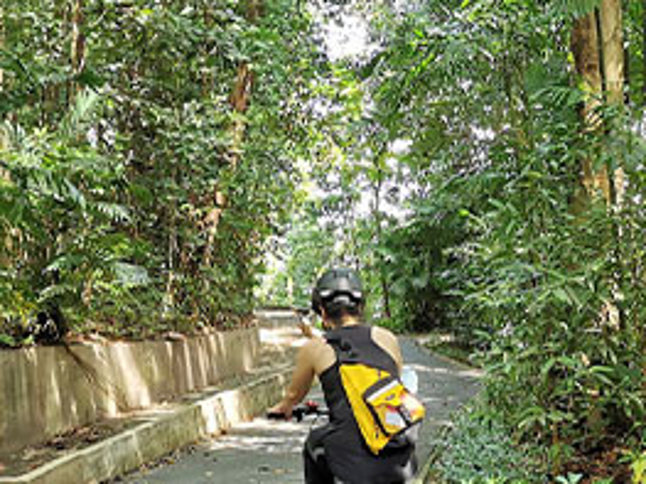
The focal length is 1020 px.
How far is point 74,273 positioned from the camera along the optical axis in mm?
12766

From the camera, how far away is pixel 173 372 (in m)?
17.2

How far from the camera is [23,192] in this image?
10652mm

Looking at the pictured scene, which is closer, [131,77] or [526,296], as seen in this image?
[526,296]

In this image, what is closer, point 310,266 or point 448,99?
point 448,99

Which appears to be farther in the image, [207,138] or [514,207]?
[207,138]

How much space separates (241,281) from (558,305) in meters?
15.0

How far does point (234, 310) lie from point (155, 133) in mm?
7119

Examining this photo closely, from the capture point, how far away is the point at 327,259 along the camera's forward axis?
53.3 metres

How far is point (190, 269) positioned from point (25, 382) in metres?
7.58

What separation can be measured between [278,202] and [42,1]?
24.3 feet

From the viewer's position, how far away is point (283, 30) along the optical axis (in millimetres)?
18961

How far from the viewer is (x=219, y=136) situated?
16413 millimetres

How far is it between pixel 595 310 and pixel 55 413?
23.6 ft

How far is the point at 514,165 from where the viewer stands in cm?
1010

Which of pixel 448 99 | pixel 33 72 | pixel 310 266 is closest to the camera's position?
pixel 33 72

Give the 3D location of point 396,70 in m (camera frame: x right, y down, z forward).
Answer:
(0.93, -2.09, 12.73)

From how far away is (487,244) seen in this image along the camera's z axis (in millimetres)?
9244

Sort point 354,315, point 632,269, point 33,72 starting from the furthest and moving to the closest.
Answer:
point 33,72
point 632,269
point 354,315

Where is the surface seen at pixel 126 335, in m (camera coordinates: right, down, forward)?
(-2.99, 1.46, 15.94)

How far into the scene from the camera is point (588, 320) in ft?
27.1

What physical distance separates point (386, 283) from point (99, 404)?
1000 inches

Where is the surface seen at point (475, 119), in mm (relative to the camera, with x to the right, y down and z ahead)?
(2615, -2078, 17453)
